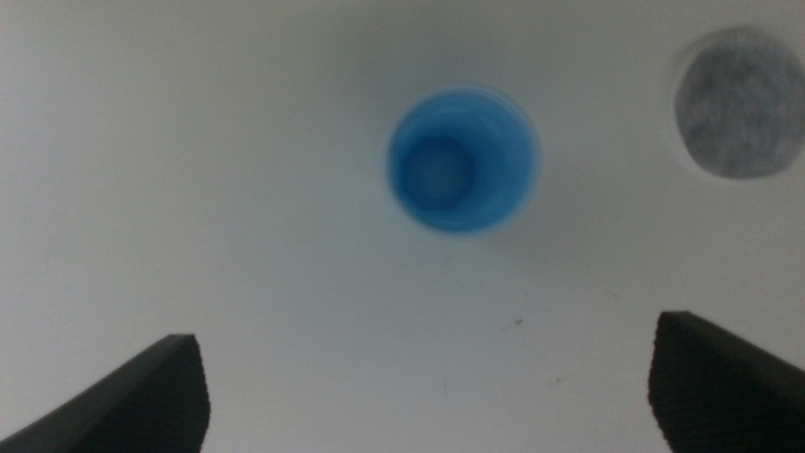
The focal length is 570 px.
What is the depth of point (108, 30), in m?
0.316
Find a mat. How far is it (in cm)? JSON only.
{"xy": [741, 103], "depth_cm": 33.5}
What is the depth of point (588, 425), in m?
0.336
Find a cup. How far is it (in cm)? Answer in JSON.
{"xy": [462, 160], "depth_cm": 32.8}
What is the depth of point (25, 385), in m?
0.317
